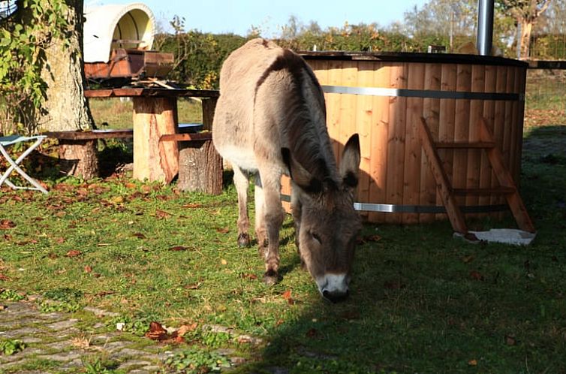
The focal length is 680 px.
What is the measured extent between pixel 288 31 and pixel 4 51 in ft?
61.4

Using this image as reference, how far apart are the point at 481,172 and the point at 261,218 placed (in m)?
2.82

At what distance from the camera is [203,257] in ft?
20.0

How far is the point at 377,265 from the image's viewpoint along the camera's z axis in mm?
5812

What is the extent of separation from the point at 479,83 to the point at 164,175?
14.9 feet

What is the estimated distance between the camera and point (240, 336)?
4.07 m

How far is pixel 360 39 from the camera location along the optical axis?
24.8 m

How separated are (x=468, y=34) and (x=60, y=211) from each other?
25472 millimetres

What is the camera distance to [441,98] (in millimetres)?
7387

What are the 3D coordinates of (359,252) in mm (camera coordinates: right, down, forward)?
(707, 604, 6270)

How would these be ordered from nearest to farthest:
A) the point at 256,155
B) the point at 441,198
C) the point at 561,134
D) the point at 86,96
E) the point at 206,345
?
the point at 206,345, the point at 256,155, the point at 441,198, the point at 86,96, the point at 561,134

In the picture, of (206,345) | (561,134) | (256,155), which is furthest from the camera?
(561,134)

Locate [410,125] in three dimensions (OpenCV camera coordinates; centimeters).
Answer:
(139, -68, 744)

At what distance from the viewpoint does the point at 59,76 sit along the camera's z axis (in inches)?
419

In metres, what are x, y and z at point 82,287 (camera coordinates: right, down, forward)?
(-1.51, 0.76, 5.15)

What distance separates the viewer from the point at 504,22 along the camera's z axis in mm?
31656

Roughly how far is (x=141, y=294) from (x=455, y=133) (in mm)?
4110

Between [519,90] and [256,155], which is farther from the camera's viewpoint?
[519,90]

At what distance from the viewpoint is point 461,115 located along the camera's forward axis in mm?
7477

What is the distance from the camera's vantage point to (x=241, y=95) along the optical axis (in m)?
6.31

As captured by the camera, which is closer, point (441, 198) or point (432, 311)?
point (432, 311)

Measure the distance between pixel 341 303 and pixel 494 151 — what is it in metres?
3.46

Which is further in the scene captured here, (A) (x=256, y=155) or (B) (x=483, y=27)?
(B) (x=483, y=27)
